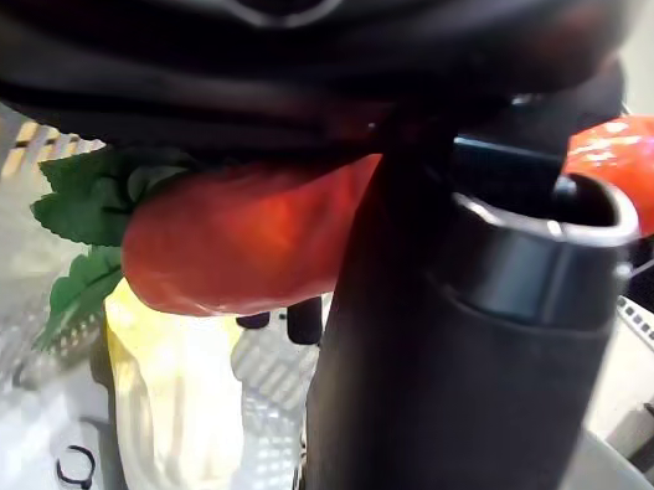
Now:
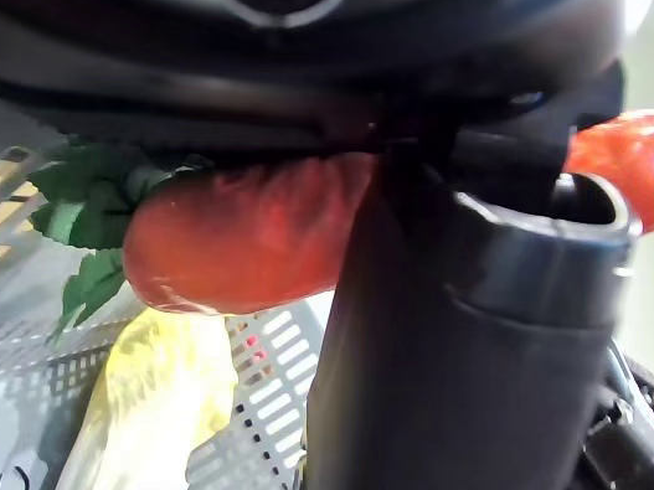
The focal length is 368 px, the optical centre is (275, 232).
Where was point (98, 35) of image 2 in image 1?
on the gripper
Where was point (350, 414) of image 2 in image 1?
on the gripper
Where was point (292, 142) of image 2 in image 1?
on the gripper
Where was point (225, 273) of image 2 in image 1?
moved
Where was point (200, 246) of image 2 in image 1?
moved
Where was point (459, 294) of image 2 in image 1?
on the gripper
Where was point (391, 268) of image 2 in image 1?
on the gripper
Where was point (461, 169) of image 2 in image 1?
on the gripper
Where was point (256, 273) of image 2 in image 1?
moved
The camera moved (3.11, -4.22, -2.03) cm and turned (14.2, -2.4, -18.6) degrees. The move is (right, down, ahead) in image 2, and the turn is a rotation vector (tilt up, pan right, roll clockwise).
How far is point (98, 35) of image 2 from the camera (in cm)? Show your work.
In image 1: it moves with the camera, so can't triangulate
Estimated depth ≈ 4.6 cm
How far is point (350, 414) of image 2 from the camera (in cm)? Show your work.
In image 1: it moves with the camera, so can't triangulate
Estimated depth ≈ 5.7 cm
